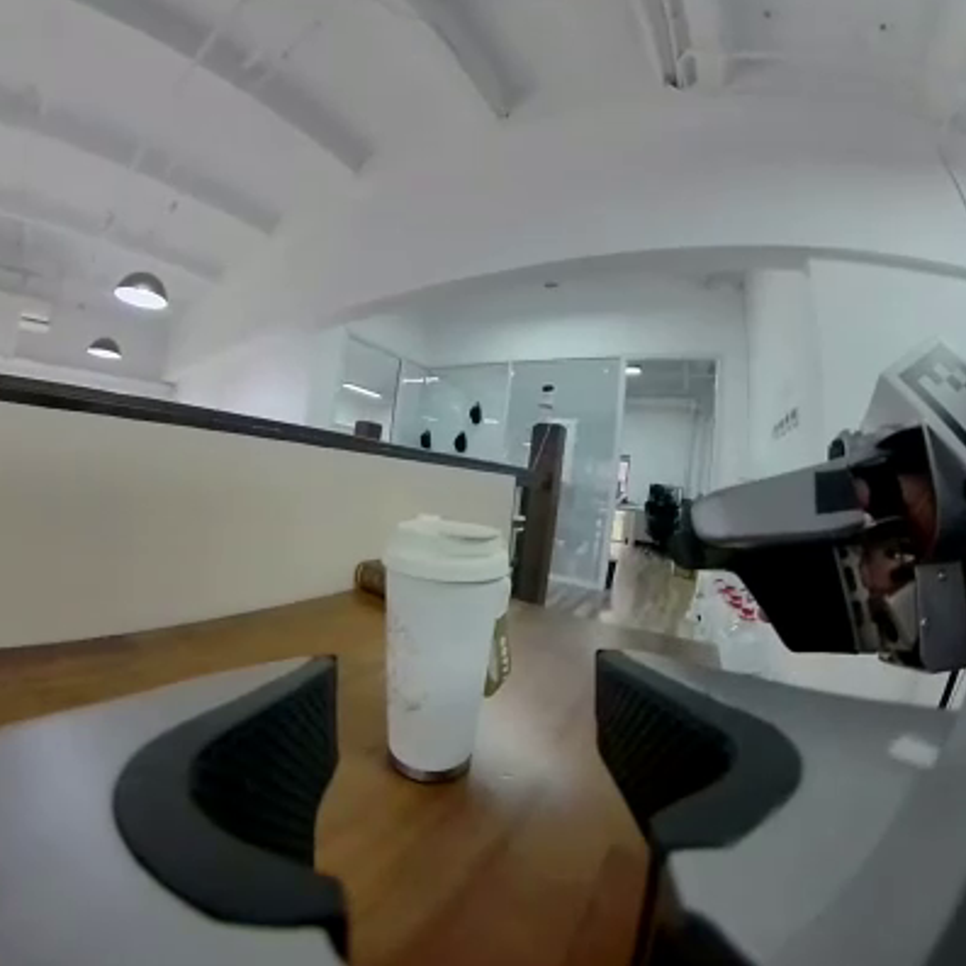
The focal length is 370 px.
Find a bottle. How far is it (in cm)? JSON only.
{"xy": [439, 655], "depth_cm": 22.1}
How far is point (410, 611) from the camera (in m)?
0.220
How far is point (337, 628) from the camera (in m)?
0.471
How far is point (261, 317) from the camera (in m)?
3.292
